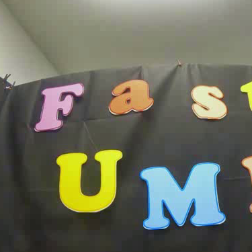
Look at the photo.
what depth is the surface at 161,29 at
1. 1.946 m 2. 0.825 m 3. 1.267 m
1
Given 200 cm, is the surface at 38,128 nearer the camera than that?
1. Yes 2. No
1
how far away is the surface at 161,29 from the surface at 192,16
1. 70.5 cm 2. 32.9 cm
2
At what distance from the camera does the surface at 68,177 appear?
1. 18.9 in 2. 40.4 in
2
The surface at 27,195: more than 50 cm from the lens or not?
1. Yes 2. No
1
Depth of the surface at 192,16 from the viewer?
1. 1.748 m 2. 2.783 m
1
